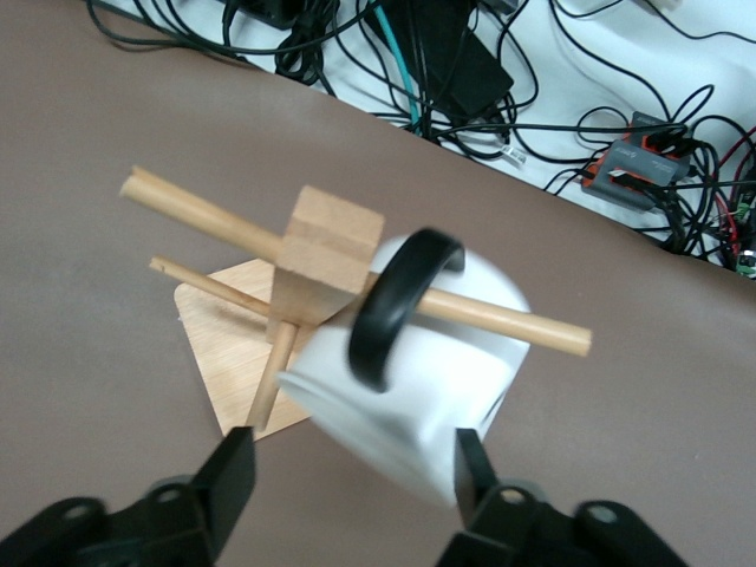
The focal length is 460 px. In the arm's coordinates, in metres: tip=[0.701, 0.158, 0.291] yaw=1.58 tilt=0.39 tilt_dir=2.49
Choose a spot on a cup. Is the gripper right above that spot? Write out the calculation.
Cup: at (408, 379)
Spot straight below the gripper: (299, 419)
Gap right in the picture ~ 0.020 m
Gap up in the picture ~ 0.028 m
Picture right, in the arm's axes = (cos(yaw), sin(yaw)) = (cos(1.58), sin(1.58)) = (-0.009, 1.000)
Picture up, in the arm's axes = (-sin(yaw), cos(yaw)) = (-1.000, -0.009)
Move = gap right * picture right + gap up * picture up = 0.020 * (-0.009, 1.000) + 0.028 * (-1.000, -0.009) = (-0.028, 0.020) m
Target = tip + move = (0.701, 0.158) + (-0.028, 0.020) = (0.673, 0.178) m
Length of the move = sqrt((-0.028)**2 + 0.020**2) = 0.034 m
Lined up (within 0.02 m)? 0.034 >= 0.02, so no
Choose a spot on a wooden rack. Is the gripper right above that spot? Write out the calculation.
Wooden rack: at (325, 248)
Spot straight below the gripper: (299, 419)
Gap right in the picture ~ -0.017 m, after correcting for the viewing angle (in raw pixels, the point is right of the landing spot)
Gap up in the picture ~ 0.062 m
Picture right, in the arm's axes = (cos(yaw), sin(yaw)) = (cos(1.58), sin(1.58)) = (-0.009, 1.000)
Picture up, in the arm's axes = (-sin(yaw), cos(yaw)) = (-1.000, -0.009)
Move = gap right * picture right + gap up * picture up = -0.017 * (-0.009, 1.000) + 0.062 * (-1.000, -0.009) = (-0.062, -0.018) m
Target = tip + move = (0.701, 0.158) + (-0.062, -0.018) = (0.639, 0.140) m
Length of the move = sqrt((-0.062)**2 + (-0.018)**2) = 0.065 m
Lined up (within 0.02 m)? 0.065 >= 0.02, so no
